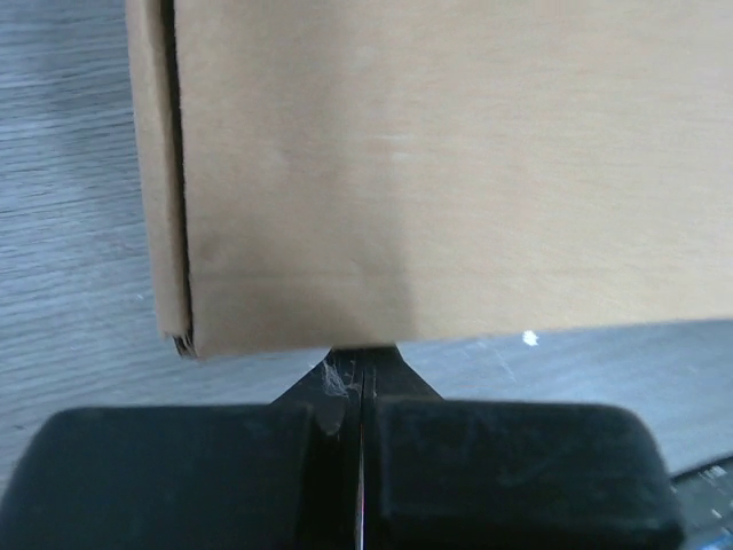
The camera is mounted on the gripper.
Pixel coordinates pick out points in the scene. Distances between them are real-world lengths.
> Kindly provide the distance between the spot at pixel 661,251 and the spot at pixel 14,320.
I'd say 7.4 inches.
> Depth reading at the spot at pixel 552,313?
Maybe 4.4 inches.
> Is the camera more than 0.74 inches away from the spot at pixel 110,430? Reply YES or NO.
YES
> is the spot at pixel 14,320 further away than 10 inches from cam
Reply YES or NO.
NO
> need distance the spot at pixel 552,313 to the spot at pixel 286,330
I get 2.6 inches.
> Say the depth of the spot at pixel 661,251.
Maybe 4.6 inches.
